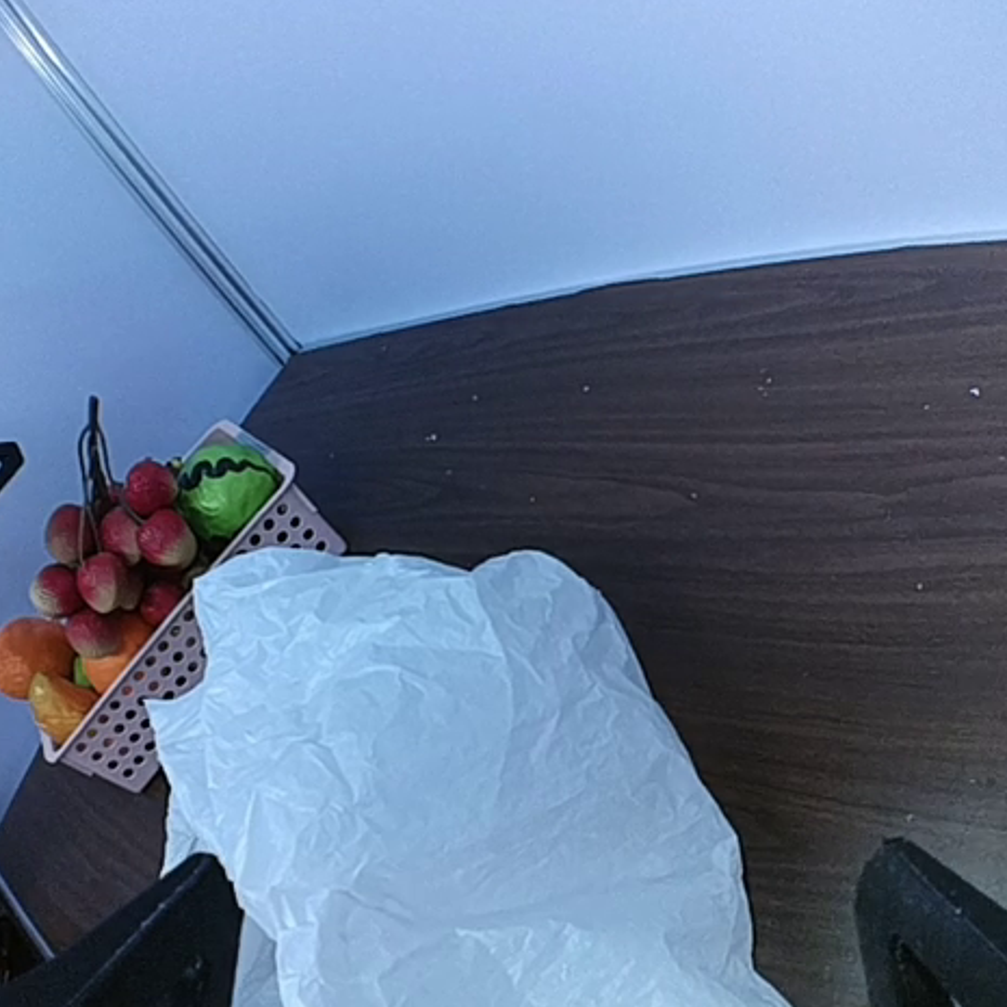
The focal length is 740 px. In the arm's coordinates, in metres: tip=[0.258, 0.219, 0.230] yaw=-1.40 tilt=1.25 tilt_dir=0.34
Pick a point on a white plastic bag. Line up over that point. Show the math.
White plastic bag: at (421, 815)
Where the gripper would land: (811, 1003)
Offset right in the picture ≈ -0.077 m
Offset up in the picture ≈ 0.052 m
Picture right, in the arm's axes = (cos(yaw), sin(yaw)) = (cos(-1.40), sin(-1.40)) = (0.170, -0.985)
Picture up, in the arm's axes = (-sin(yaw), cos(yaw)) = (0.985, 0.170)
Move = offset right × picture right + offset up × picture up = -0.077 × (0.170, -0.985) + 0.052 × (0.985, 0.170) = (0.038, 0.085) m
Target = tip + move = (0.258, 0.219) + (0.038, 0.085) = (0.296, 0.304) m
Length of the move = √(0.038² + 0.085²) = 0.093 m
Lined up already (within 0.02 m)? 0.093 ≥ 0.02, so no
